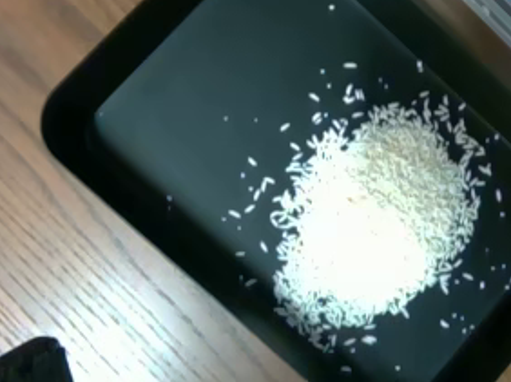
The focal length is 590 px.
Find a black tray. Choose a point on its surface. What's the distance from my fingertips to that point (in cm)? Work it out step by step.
Where the fingertips would meet: pixel (335, 367), depth ≈ 9.5 cm
Black tray: pixel (274, 9), depth ≈ 34.8 cm
Forward = object depth − fingertip depth = 34.8 − 9.5 = 25.3 cm
Right of the fingertips ≈ -3.9 cm
Down from the fingertips ≈ -12.2 cm
Total distance = √(forward² + right² + down²) = √(25.3² + (-3.9)² + (-12.2)²) = 28.4 cm
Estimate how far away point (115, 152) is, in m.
0.336
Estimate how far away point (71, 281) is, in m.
0.331
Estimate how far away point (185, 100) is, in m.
0.341
